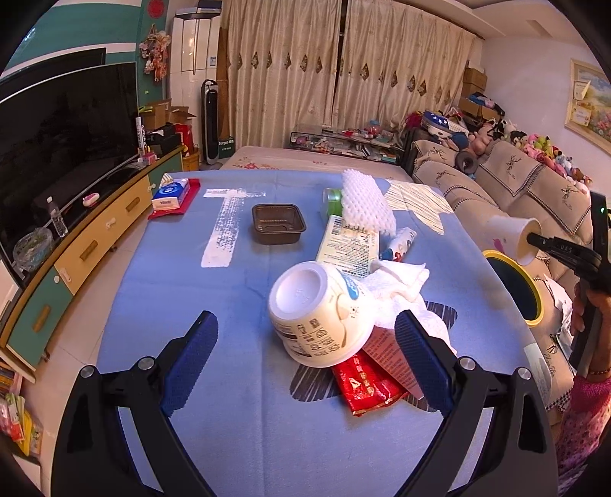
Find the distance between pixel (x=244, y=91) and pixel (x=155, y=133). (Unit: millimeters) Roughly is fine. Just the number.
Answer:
1296
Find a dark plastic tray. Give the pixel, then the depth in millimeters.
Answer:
(x=279, y=224), 354 mm
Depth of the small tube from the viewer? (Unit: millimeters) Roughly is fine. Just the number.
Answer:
310
